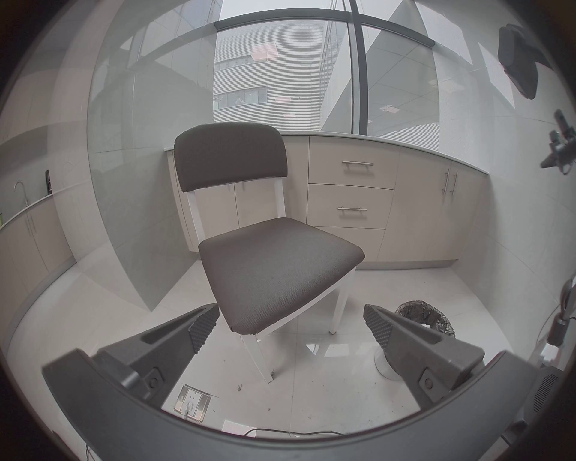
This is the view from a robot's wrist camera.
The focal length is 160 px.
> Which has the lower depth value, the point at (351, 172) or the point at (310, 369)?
point at (310, 369)
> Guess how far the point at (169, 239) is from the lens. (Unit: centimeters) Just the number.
78.4
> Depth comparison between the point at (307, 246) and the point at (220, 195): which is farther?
point at (220, 195)
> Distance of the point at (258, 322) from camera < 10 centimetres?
Nope.
